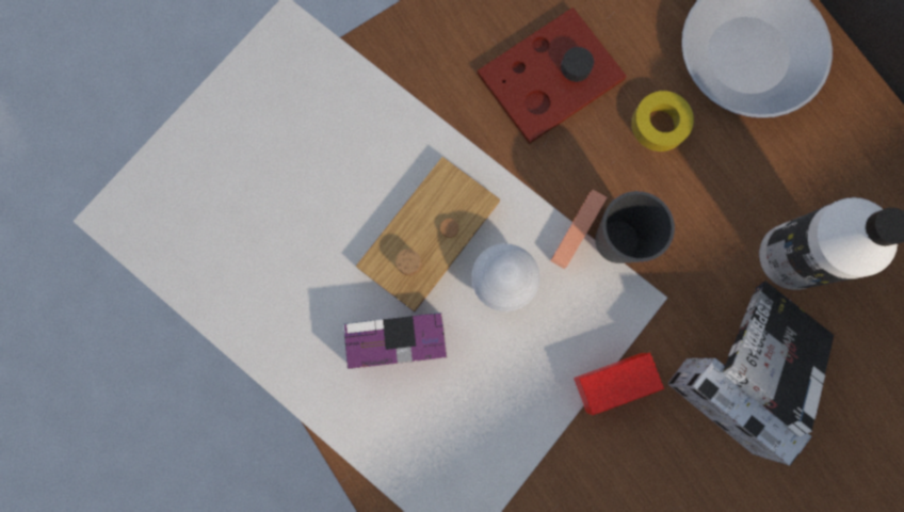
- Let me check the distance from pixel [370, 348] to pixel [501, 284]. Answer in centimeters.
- 14.0 centimetres
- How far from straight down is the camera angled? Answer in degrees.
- 9 deg
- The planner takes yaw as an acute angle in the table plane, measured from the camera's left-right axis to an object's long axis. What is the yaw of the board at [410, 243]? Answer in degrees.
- 53 deg
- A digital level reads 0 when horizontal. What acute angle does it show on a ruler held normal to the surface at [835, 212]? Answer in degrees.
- 34 deg
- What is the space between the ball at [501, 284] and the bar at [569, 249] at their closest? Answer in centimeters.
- 2.3 centimetres
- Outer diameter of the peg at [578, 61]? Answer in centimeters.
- 3.3 centimetres
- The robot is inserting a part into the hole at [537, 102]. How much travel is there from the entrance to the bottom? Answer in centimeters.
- 0.7 centimetres
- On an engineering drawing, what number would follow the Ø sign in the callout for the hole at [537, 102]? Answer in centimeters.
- 2.8 centimetres
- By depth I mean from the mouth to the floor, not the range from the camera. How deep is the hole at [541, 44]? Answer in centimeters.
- 0.6 centimetres
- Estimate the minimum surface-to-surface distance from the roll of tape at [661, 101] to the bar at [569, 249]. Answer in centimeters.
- 7.6 centimetres
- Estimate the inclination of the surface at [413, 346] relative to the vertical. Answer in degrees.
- 90 deg
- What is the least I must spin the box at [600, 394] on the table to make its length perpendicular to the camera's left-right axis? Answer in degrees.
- 70 deg
